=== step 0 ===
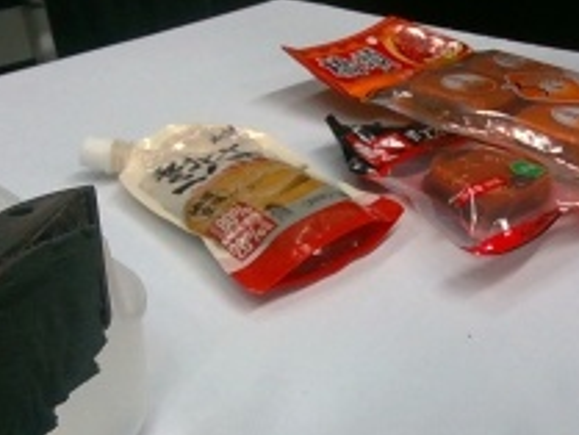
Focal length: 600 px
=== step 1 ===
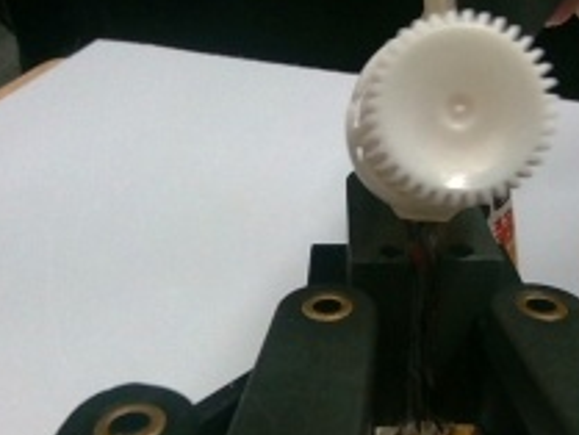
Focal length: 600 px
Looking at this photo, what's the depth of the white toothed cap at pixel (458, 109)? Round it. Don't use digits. three inches
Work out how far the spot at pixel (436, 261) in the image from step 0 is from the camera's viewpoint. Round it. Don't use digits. eleven inches
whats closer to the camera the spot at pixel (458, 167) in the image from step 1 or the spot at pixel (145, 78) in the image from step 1 the spot at pixel (458, 167) in the image from step 1
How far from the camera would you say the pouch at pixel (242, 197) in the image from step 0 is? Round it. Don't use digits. eleven inches
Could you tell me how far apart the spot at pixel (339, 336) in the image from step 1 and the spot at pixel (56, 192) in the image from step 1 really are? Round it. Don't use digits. sixteen inches
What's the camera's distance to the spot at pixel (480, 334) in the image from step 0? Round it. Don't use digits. nine inches
